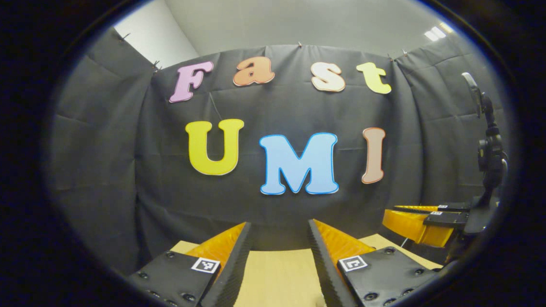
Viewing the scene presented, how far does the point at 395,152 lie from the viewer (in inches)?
16.12

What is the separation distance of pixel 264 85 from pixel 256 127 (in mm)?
160

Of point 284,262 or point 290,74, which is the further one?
point 290,74

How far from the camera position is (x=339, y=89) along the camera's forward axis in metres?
0.419

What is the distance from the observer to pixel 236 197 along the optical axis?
422 millimetres

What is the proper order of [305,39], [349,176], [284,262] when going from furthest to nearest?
[305,39]
[349,176]
[284,262]

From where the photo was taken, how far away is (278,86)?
43.3 centimetres

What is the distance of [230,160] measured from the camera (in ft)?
1.403

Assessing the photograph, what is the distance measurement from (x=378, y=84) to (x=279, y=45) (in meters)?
0.404

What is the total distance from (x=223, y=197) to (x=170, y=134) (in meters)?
0.302

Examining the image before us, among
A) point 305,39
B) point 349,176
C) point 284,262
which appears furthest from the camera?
point 305,39

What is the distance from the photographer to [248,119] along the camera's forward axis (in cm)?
43.2

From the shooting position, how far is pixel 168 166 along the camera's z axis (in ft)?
1.441

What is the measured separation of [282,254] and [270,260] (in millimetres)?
46

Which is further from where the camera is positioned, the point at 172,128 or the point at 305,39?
the point at 305,39

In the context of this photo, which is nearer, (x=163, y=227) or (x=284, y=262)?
(x=284, y=262)

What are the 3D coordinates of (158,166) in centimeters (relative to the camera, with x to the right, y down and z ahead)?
(-40.8, 5.0, 44.0)

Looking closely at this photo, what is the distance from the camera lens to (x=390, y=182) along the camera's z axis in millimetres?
404

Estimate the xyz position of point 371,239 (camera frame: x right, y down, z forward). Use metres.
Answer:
(0.328, 0.331, 0.363)

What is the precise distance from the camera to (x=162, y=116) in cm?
45.0

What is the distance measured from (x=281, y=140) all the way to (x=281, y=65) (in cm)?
29.4

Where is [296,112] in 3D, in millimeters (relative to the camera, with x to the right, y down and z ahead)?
(67, -134, 425)

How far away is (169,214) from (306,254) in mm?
492
